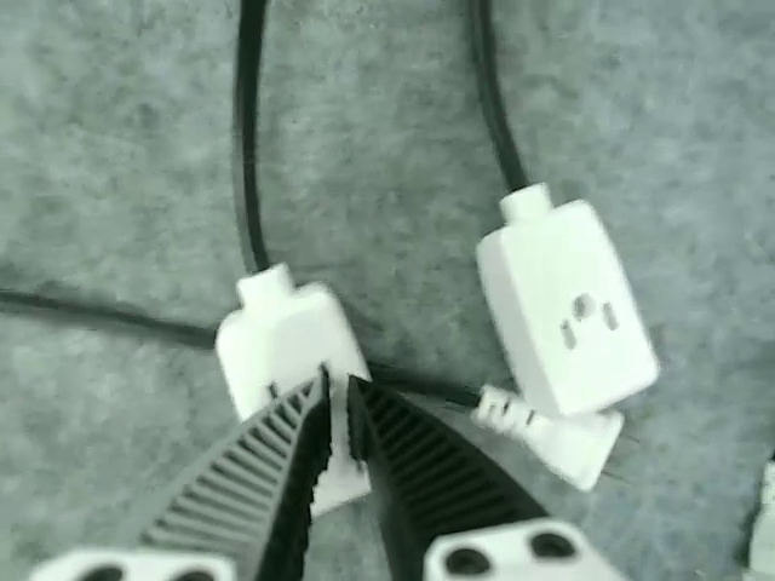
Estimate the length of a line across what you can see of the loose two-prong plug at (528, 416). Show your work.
Physical size ≈ 3.8 cm
Endpoints: (483, 395), (608, 455)
Apparent size = √((608 - 483)² + (455 - 395)²) = 139 px
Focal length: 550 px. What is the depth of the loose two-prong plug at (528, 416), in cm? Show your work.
Depth = focal length × physical size / apparent size = 550 × 3.8 / 139 = 15.0 cm
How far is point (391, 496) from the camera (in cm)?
8.2
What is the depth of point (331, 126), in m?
0.137
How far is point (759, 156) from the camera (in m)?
0.165
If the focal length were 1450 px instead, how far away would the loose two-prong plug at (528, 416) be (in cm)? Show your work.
Depth = focal length × physical size / apparent size = 1450 × 3.8 / 139 = 39.6 cm
